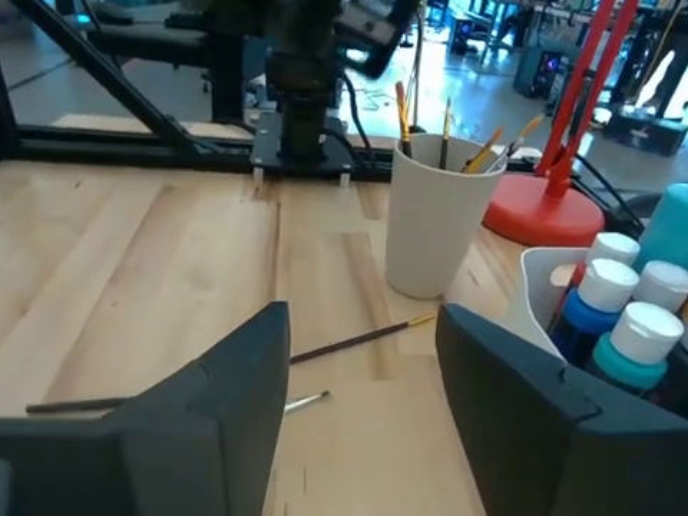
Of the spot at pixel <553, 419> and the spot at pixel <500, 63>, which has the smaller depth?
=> It looks like the spot at pixel <553, 419> is nearer.
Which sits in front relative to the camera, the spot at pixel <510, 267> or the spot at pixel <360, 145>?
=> It's the spot at pixel <510, 267>.
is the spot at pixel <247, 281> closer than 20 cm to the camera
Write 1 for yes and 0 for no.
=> 0
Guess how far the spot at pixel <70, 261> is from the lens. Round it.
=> 39 cm or so.
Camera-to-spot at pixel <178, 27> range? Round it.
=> Its depth is about 102 cm.
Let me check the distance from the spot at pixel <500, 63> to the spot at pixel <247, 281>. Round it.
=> Around 578 cm.
